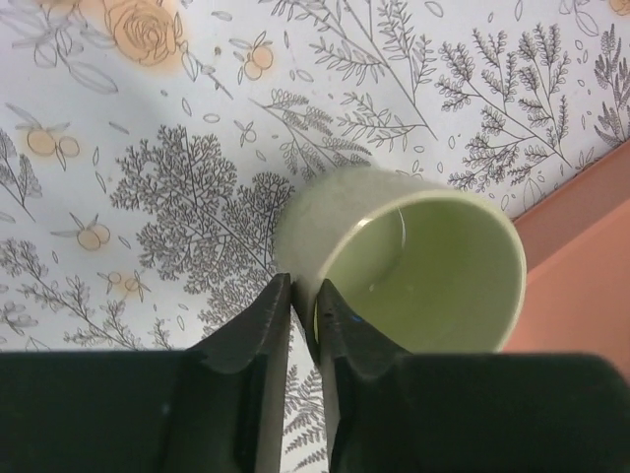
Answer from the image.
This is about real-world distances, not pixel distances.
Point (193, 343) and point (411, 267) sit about 12.8 centimetres from each other.
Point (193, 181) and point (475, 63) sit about 16.4 centimetres from each other.
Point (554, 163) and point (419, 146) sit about 9.7 centimetres from each other.
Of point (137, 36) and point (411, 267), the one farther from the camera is point (411, 267).
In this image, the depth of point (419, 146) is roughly 21.5 centimetres.
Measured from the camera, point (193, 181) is 19.0 centimetres away.
